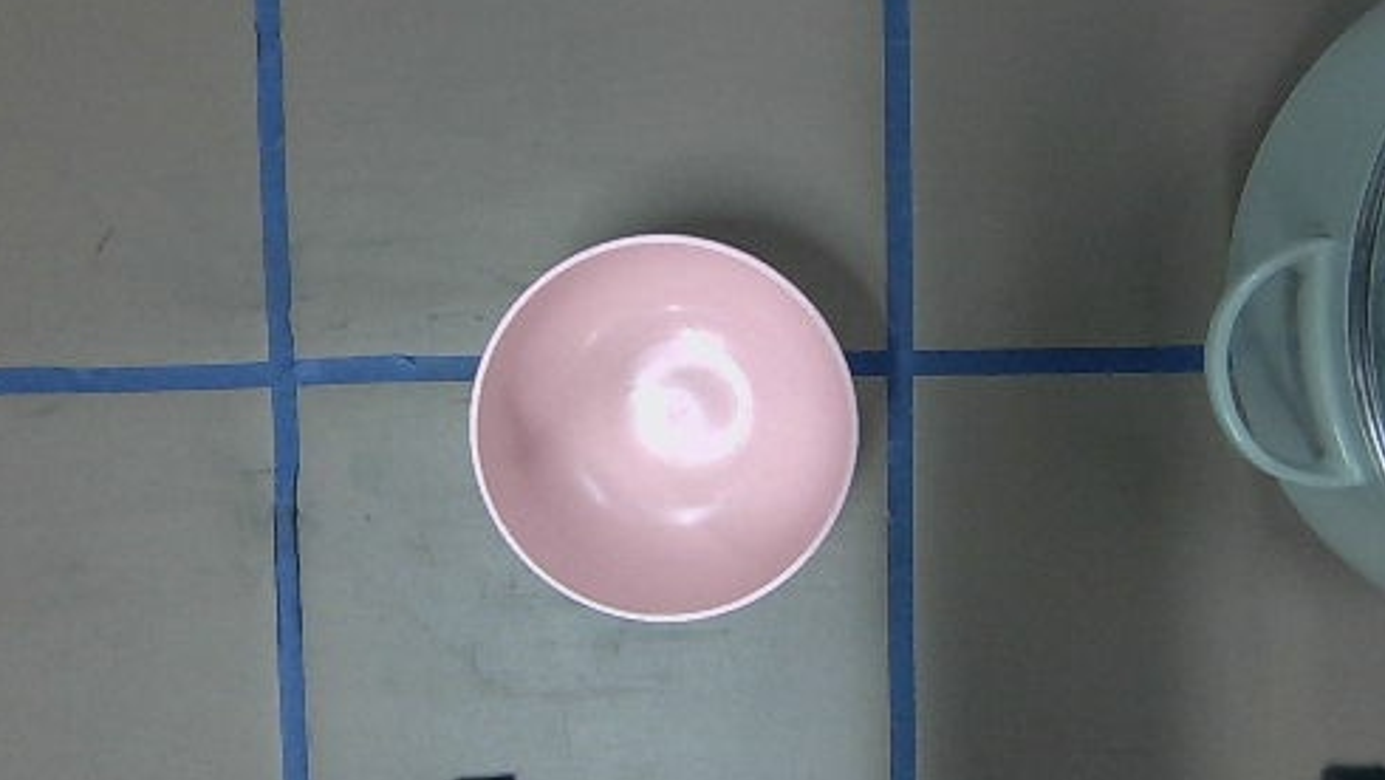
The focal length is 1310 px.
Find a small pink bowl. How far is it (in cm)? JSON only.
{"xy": [665, 399], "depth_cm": 50.0}
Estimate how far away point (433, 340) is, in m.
0.509
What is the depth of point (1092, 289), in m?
0.499
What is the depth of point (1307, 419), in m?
0.404
